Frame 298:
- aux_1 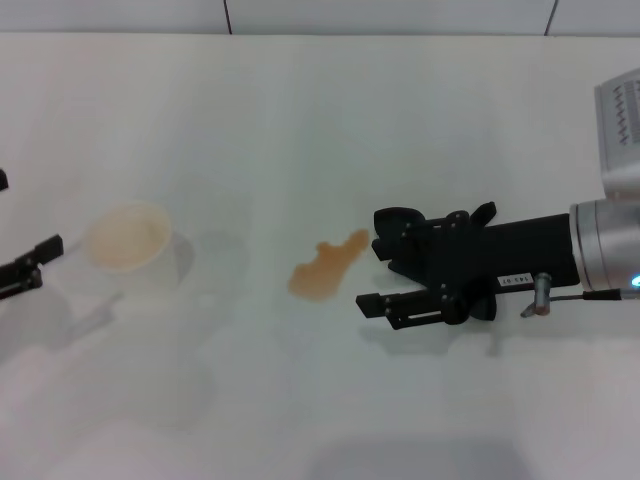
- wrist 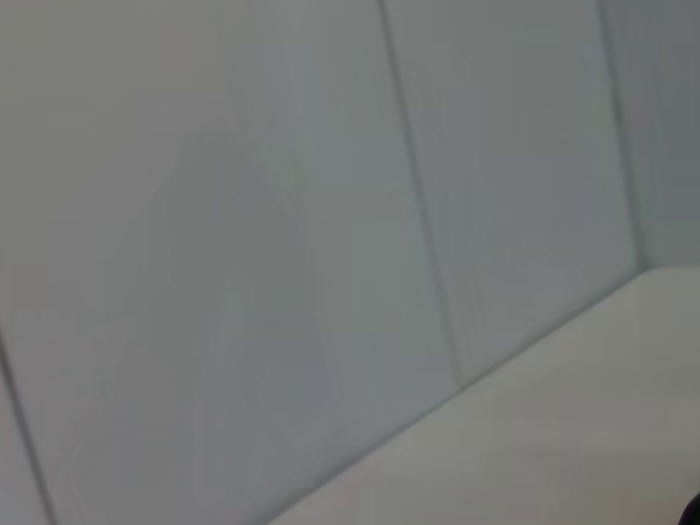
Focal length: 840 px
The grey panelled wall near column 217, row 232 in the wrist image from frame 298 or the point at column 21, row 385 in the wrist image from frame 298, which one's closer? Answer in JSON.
{"result": "point at column 21, row 385 in the wrist image from frame 298"}

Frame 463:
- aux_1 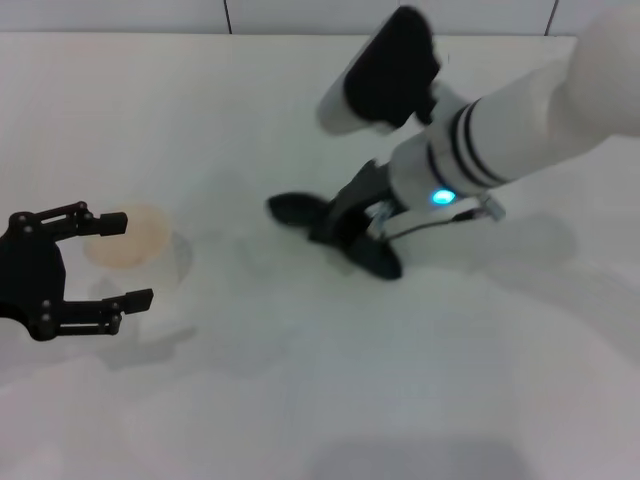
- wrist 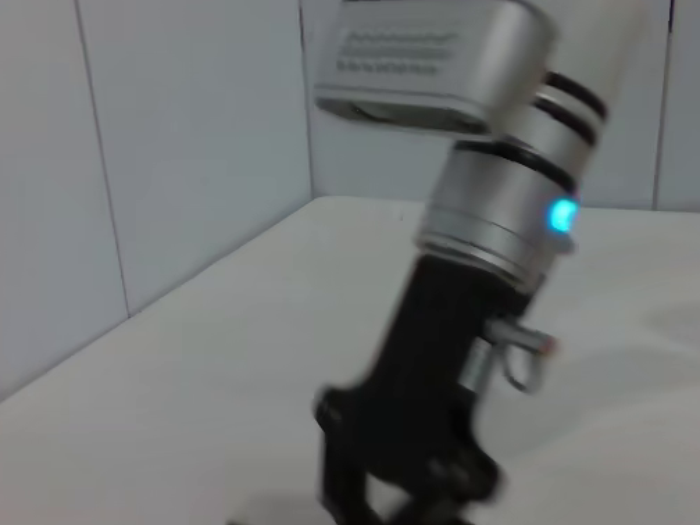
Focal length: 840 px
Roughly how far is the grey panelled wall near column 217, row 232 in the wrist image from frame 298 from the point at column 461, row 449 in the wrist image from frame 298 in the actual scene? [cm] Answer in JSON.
{"result_cm": 26.5}

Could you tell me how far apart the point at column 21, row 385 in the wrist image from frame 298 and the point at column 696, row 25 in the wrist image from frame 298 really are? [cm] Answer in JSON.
{"result_cm": 79.4}

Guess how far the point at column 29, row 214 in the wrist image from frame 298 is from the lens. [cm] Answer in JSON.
{"result_cm": 52.4}

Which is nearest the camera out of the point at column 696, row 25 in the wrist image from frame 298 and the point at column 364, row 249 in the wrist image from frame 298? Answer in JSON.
{"result": "point at column 364, row 249 in the wrist image from frame 298"}

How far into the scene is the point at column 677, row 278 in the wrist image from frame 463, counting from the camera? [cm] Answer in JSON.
{"result_cm": 76.3}

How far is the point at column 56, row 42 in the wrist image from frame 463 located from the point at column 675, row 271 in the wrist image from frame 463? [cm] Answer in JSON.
{"result_cm": 55.5}

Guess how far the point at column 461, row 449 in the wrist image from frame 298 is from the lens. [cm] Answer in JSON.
{"result_cm": 68.8}

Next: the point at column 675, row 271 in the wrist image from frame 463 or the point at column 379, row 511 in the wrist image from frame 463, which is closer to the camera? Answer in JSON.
{"result": "point at column 379, row 511 in the wrist image from frame 463"}

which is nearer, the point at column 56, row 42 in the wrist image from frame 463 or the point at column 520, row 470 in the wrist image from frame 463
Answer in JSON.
{"result": "point at column 520, row 470 in the wrist image from frame 463"}

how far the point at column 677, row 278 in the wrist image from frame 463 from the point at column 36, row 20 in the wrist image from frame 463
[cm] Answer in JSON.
{"result_cm": 56.5}

